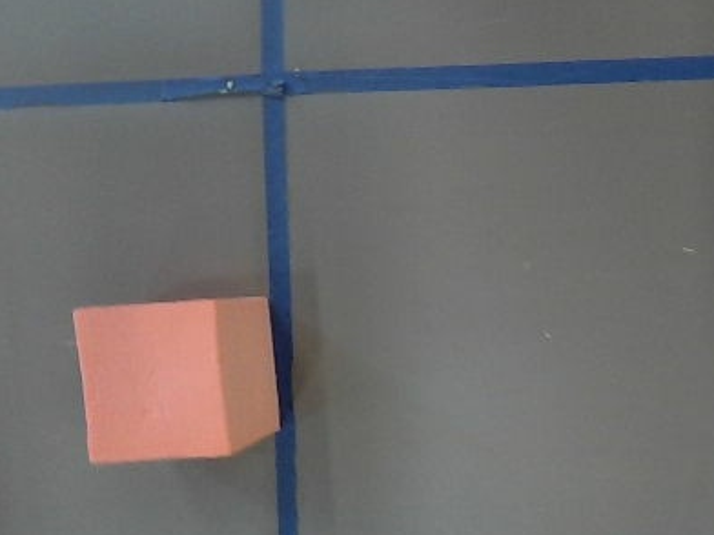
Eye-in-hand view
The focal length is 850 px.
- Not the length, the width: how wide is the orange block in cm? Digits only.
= 7.9
